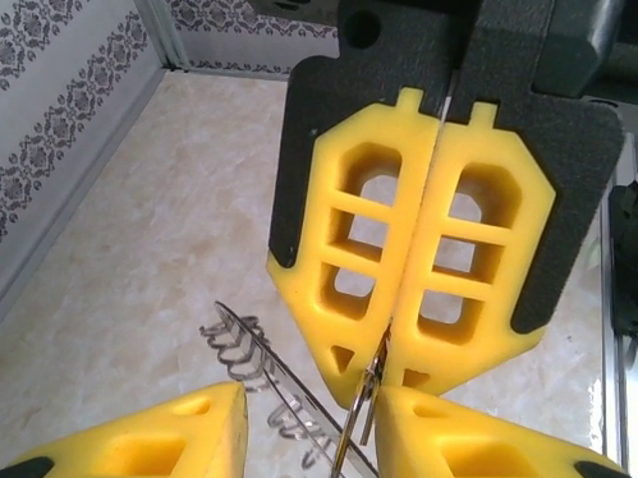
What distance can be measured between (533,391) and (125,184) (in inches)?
23.96

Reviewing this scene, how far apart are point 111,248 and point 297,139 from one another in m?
0.662

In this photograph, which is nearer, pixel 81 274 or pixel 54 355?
pixel 54 355

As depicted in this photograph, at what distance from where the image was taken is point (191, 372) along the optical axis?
0.572m

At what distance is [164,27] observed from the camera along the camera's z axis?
34.97 inches

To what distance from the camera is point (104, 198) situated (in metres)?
0.740

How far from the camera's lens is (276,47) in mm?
878

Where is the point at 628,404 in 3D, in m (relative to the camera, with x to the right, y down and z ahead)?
(0.302, 0.162, 0.499)

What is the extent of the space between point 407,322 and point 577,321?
0.532 metres

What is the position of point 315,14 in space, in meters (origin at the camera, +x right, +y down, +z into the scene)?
(-0.001, -0.049, 0.109)

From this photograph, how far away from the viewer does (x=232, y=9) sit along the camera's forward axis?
838mm

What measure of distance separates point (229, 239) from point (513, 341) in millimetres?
599

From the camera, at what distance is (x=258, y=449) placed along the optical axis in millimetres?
517

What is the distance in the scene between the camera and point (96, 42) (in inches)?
30.53

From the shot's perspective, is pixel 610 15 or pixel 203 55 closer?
pixel 610 15

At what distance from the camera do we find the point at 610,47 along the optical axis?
0.241 ft

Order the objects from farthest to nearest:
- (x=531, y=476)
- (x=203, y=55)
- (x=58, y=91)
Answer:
(x=203, y=55) > (x=58, y=91) > (x=531, y=476)

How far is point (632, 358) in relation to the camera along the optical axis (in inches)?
20.57

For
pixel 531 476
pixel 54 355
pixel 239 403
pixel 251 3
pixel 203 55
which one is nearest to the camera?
pixel 531 476

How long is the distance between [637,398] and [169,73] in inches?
33.13

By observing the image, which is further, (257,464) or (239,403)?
(257,464)

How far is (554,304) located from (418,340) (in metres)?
0.024

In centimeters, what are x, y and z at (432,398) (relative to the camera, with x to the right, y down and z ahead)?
(1.9, 2.7, 8.5)
